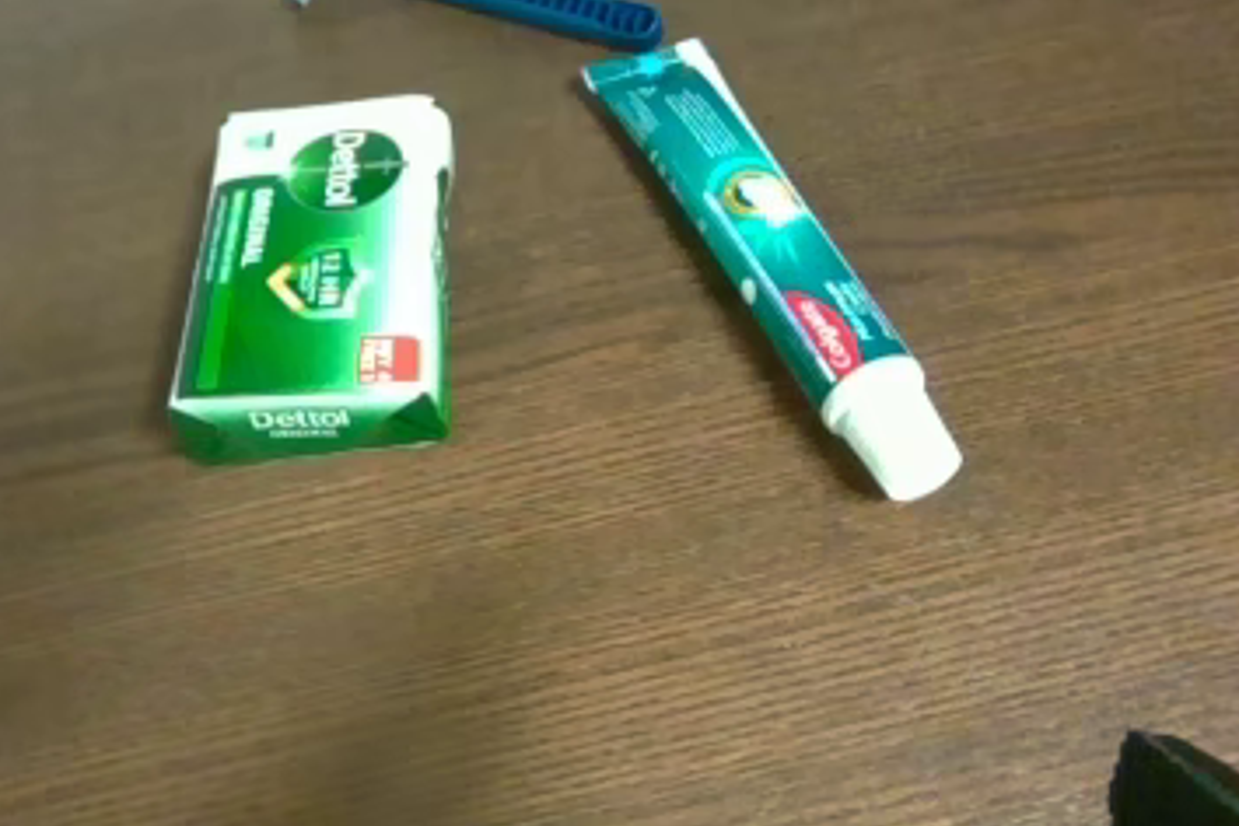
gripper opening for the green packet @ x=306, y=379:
5.6 centimetres.
